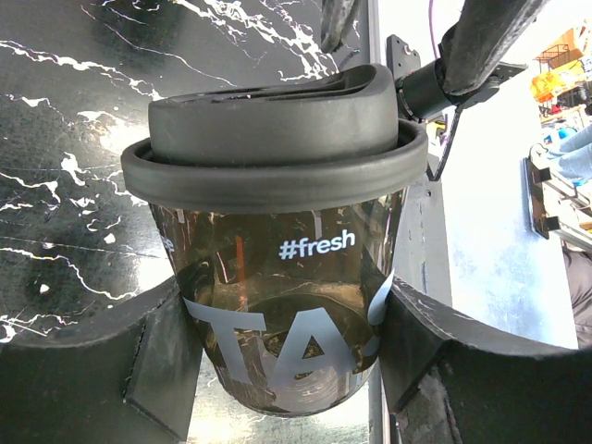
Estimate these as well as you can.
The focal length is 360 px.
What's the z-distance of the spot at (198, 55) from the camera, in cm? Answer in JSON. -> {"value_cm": 32}
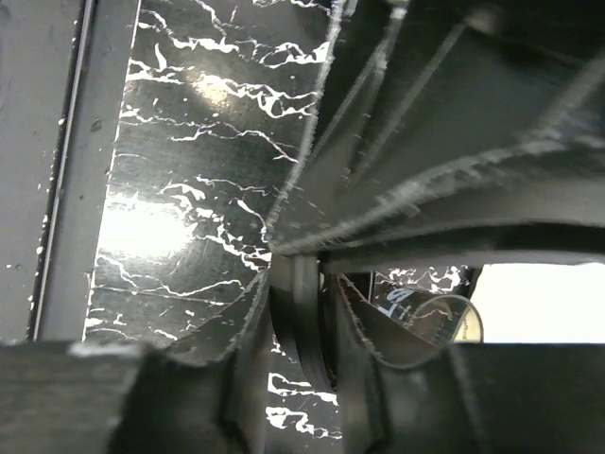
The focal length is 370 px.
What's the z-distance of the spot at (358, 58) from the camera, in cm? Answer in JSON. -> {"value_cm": 9}
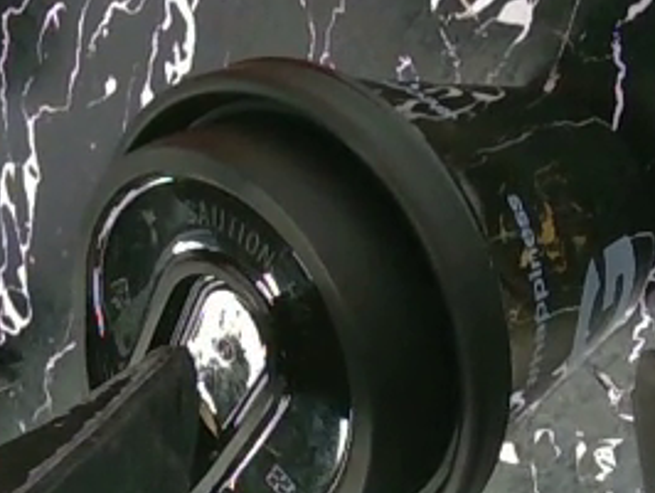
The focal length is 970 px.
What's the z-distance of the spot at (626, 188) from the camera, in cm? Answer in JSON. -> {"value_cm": 20}
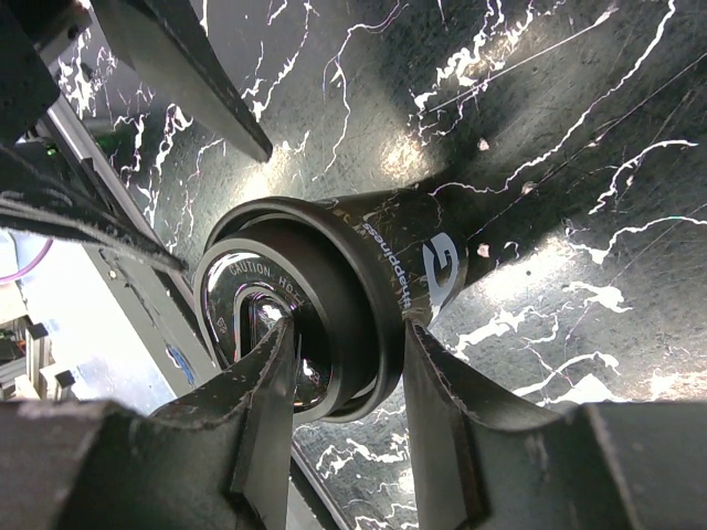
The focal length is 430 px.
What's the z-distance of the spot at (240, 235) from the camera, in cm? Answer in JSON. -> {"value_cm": 14}
